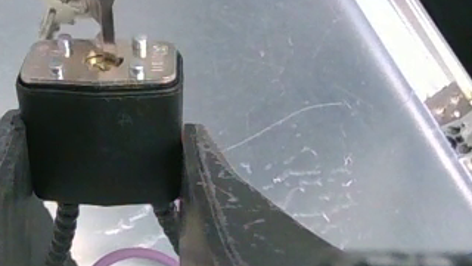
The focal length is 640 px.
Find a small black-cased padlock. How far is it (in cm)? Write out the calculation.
Position in the image: (99, 99)
Opposite edges: (22, 120), (182, 120)
Size in the image = 182 - 22 = 160 px
Physical size ≈ 3.2 cm
Depth = focal length × physical size / size in the image = 640 × 3.2 / 160 = 12.8 cm
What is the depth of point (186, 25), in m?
0.55
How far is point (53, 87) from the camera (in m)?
0.12
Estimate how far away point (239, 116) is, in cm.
53.0
